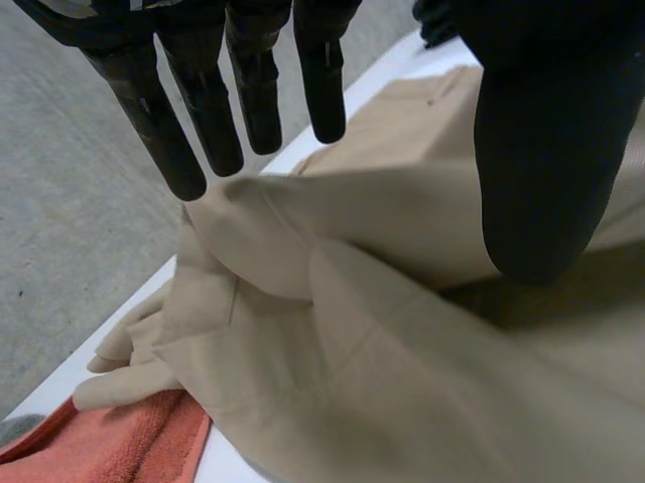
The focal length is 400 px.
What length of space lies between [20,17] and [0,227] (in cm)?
26.6

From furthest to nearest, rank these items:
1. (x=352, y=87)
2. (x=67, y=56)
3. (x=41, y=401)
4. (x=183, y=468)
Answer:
(x=352, y=87)
(x=67, y=56)
(x=41, y=401)
(x=183, y=468)

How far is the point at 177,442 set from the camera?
22.0cm

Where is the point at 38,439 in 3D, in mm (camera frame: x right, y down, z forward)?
(-215, 147, 296)

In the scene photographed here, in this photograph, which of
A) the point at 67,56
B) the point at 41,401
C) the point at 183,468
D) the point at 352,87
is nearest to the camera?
the point at 183,468

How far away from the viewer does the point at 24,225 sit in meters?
0.500

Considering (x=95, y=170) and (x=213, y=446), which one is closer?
(x=213, y=446)

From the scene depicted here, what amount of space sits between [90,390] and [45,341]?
0.352 metres

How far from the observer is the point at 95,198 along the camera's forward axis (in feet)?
1.793

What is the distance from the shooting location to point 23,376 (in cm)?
50.3

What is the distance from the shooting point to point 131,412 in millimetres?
243

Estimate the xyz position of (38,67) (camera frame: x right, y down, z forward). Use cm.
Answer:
(-36.7, -22.9, 50.6)

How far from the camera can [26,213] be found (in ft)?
1.645

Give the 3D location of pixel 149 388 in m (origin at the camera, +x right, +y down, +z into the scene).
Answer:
(-0.102, 0.085, 0.232)

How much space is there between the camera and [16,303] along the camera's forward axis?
1.630ft

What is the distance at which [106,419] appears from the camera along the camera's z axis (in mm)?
261

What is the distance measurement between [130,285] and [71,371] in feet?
0.468

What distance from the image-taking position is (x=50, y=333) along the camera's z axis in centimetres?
51.9

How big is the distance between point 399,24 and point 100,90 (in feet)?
2.163

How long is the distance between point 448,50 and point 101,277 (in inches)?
22.67

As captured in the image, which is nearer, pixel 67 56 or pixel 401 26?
pixel 67 56

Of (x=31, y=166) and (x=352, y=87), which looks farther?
(x=352, y=87)

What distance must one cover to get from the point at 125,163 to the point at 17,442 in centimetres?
38.9
